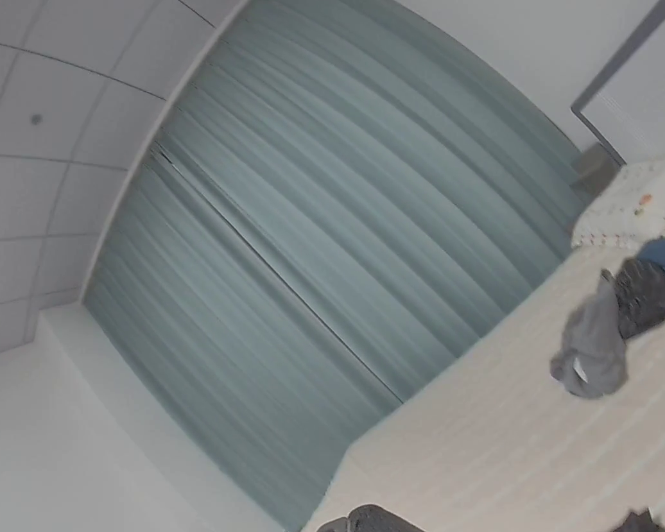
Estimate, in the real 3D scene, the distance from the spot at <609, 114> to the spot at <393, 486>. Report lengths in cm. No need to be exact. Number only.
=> 160
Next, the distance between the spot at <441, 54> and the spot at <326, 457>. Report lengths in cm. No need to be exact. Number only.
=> 259
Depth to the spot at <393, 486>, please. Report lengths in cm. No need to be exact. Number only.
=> 83
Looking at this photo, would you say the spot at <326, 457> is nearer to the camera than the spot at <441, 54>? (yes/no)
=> No
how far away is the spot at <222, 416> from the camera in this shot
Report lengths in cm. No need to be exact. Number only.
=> 229
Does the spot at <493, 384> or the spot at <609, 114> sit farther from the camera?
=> spot at <609, 114>
